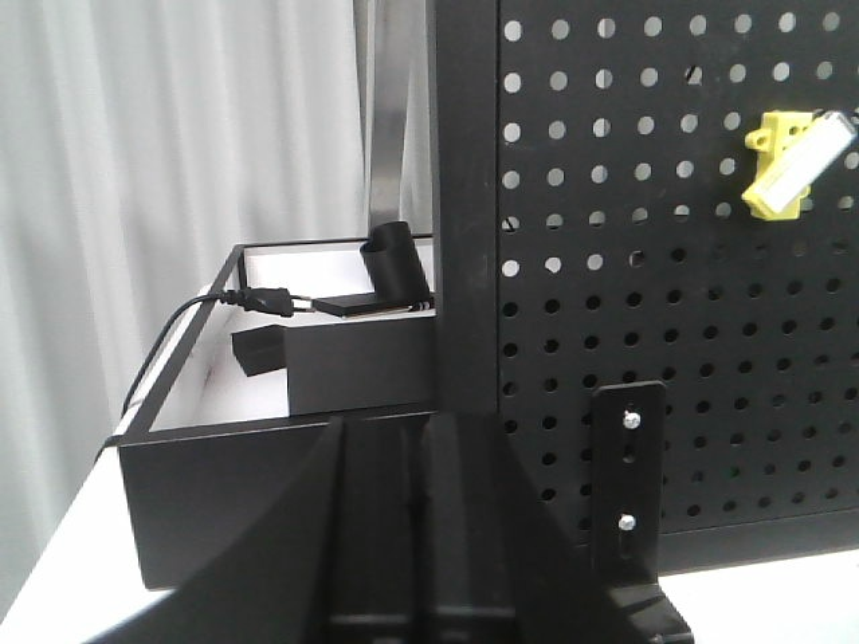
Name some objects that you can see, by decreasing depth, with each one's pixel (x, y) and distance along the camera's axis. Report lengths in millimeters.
- black cylinder: [392, 263], 571 mm
- black cable: [267, 301], 474 mm
- black box: [191, 491], 280 mm
- black metal bracket: [627, 476], 265 mm
- black perforated metal panel: [630, 250], 245 mm
- yellow plastic holder: [793, 149], 225 mm

